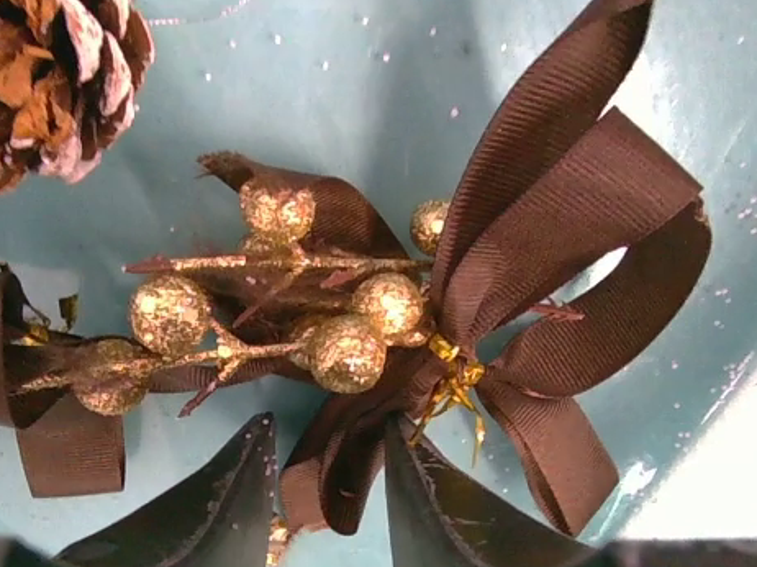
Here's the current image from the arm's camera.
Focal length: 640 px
fingers to the glittery gold bauble near (x=348, y=346) how far
A: 224 mm B: 47 mm C: 133 mm D: 79 mm
Answer: B
Estimate the left/right move needed to align the gripper with the pine cone near (x=9, y=59).
A: 42 mm right B: 42 mm left
Answer: B
Estimate how far the brown ribbon bow near (x=566, y=185) sits to the left or right of the gripper tips.
A: 37 mm right B: 37 mm left
Answer: A
